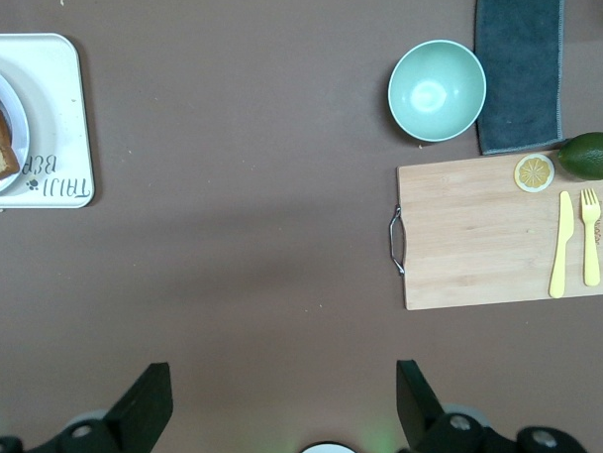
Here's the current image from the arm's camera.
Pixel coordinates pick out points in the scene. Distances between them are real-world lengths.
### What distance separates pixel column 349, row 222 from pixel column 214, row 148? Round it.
10 inches

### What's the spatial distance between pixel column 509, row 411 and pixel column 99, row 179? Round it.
32 inches

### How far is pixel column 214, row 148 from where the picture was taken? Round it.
24 inches

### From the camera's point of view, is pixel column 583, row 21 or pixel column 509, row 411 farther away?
pixel column 509, row 411

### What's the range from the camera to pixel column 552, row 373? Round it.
25 inches

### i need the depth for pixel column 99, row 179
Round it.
25 inches

